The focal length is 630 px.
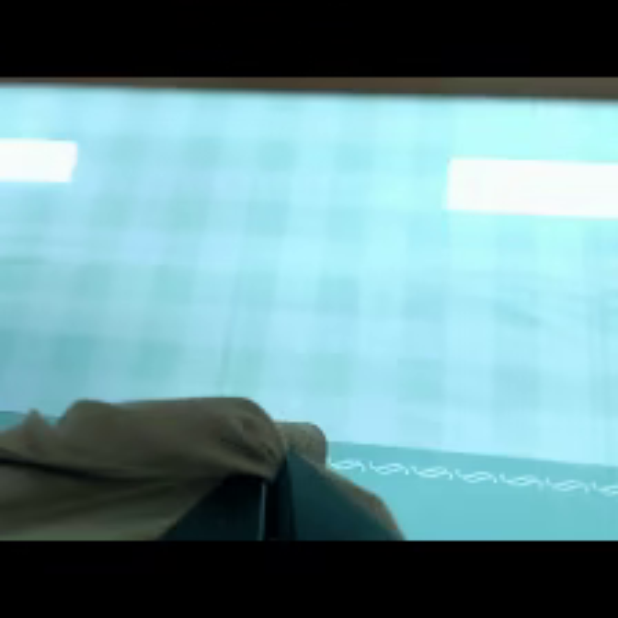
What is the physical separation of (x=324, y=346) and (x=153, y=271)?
18.1 centimetres

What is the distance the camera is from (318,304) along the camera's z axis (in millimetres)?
582

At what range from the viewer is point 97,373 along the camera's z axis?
0.576 meters

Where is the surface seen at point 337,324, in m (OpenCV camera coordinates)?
(0.063, -0.018, 0.574)

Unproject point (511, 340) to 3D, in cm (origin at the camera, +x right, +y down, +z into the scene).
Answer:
(21.3, -0.3, 55.4)

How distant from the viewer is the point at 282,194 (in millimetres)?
628

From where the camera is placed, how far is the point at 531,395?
53.4cm

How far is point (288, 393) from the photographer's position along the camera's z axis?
1.814 ft

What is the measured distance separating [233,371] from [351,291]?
132 mm

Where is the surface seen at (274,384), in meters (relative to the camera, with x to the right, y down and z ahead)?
(0.006, 0.036, 0.557)

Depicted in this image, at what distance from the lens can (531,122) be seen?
62.9 cm

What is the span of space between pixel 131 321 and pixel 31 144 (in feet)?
0.796

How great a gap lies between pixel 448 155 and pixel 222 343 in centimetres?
29.2

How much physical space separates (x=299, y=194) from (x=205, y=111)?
14.6 cm

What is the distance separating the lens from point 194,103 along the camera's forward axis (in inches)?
26.67

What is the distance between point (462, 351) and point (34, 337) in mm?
392

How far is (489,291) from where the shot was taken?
0.572m

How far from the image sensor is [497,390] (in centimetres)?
53.9
